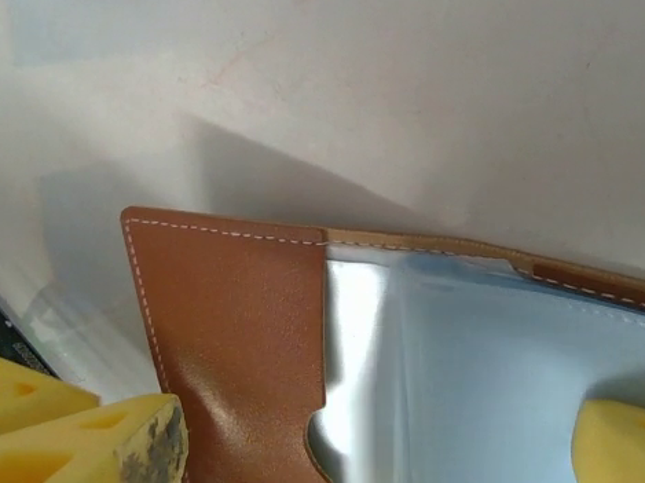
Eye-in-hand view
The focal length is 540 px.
For it to be horizontally centred in the picture, the pale pockets at (x=487, y=406) would have to travel to the left.
Looking at the wallet at (x=233, y=366), you'd find the gripper off to the right in this shot.
